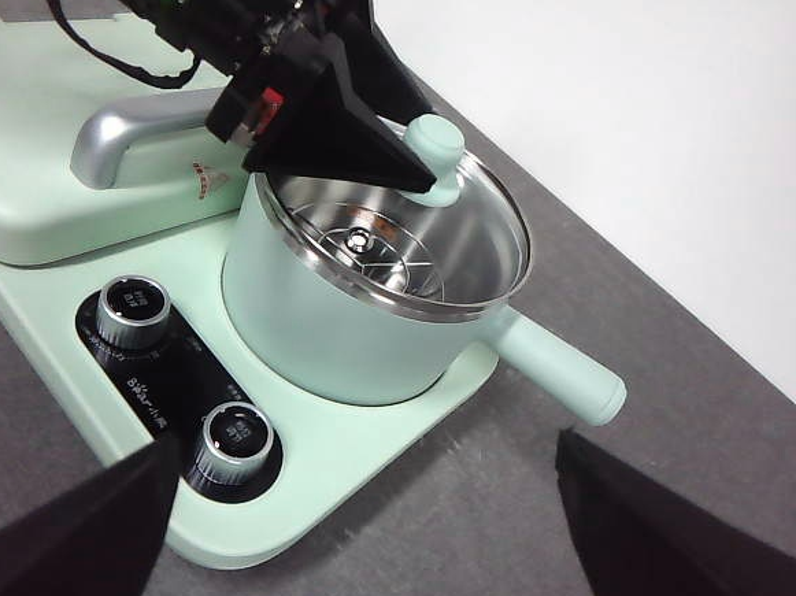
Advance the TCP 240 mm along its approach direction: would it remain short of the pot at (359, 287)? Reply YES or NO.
NO

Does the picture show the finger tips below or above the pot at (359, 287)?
below

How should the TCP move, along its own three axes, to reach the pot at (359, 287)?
left: 5 mm, down: 21 mm, forward: 158 mm

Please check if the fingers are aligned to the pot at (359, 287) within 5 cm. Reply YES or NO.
YES

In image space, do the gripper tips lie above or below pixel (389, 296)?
below

